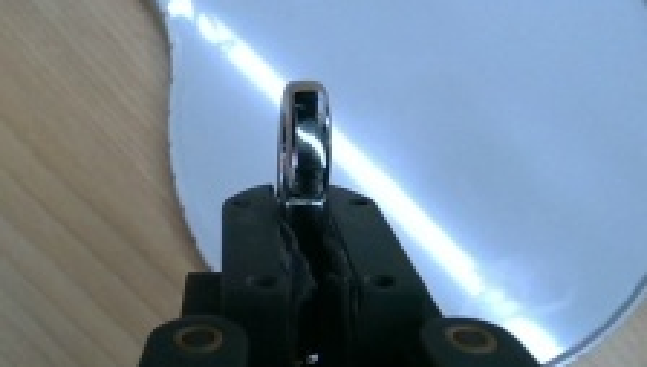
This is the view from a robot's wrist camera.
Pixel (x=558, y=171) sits 0.209 m from the camera.
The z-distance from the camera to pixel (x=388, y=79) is 0.202 m.
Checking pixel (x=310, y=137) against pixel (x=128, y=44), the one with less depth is pixel (x=310, y=137).
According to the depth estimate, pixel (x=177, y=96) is 0.189 m from the camera.
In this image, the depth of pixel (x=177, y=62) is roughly 0.190 m.
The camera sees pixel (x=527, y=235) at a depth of 0.205 m.
